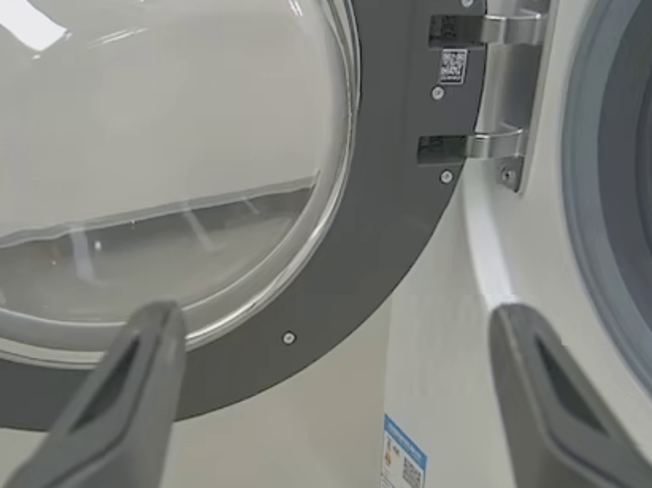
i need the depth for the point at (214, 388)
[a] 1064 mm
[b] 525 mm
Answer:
b
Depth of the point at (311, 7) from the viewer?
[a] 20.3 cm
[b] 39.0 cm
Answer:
b
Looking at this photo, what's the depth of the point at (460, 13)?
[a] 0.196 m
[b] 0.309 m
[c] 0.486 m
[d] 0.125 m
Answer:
c
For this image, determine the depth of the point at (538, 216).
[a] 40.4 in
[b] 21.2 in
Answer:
b
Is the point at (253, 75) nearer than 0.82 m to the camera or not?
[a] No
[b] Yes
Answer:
b
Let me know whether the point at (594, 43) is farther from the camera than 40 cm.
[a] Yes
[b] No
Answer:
a
